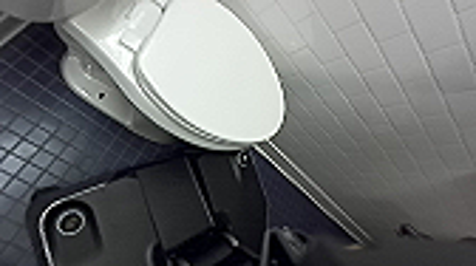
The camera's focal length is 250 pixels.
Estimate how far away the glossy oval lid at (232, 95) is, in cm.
64.6
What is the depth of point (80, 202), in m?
0.580
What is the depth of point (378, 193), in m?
1.252
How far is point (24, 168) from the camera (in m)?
0.742
